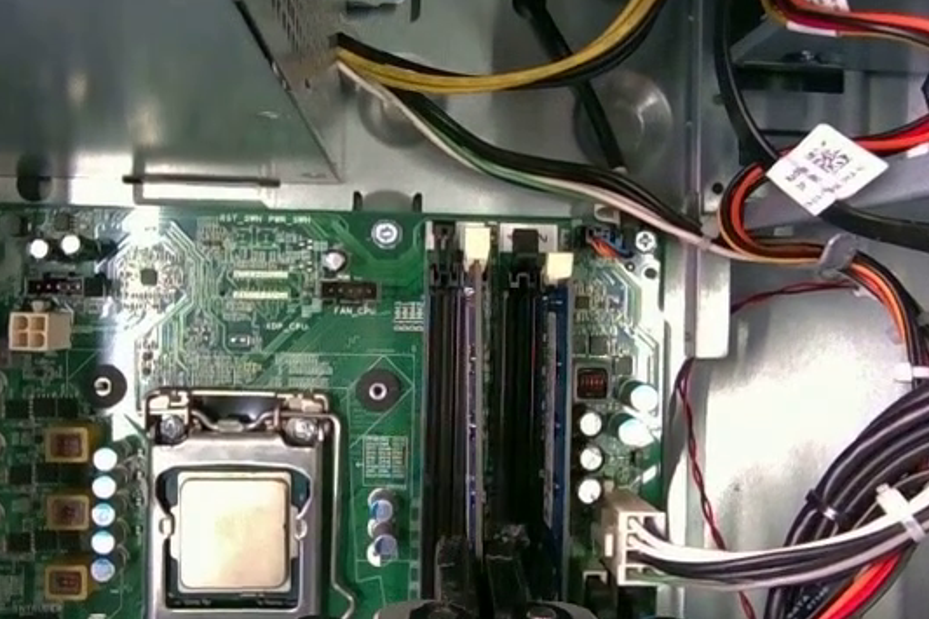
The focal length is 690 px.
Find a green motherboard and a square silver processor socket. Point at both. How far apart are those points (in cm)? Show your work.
Green motherboard: pixel (67, 347), depth: about 18.8 cm
Square silver processor socket: pixel (230, 544), depth: about 18.4 cm
Difference across the image: about 7.0 cm
Depth difference = 18.8 - 18.4 = 0.4 cm
Straight-line distance = sqrt(difference across the image^2 + depth difference^2) = sqrt(7.0^2 + 0.4^2) = 7.0 cm
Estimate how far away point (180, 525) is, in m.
0.183
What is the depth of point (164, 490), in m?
0.184
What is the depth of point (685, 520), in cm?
20.5
